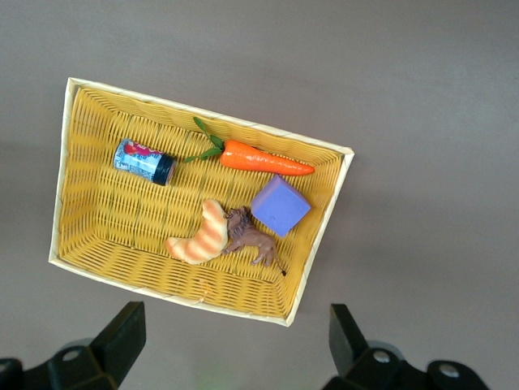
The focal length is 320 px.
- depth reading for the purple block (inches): 17.6
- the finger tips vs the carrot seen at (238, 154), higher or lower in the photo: lower
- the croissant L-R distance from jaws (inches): left by 3.4
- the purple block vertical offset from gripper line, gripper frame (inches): up by 0.5
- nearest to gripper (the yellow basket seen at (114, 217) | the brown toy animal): brown toy animal
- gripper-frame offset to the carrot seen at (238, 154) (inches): left by 0.8 / up by 3.4 / forward by 12.0
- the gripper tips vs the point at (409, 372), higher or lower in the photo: higher
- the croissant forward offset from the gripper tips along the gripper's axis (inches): 12.8
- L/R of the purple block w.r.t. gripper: right
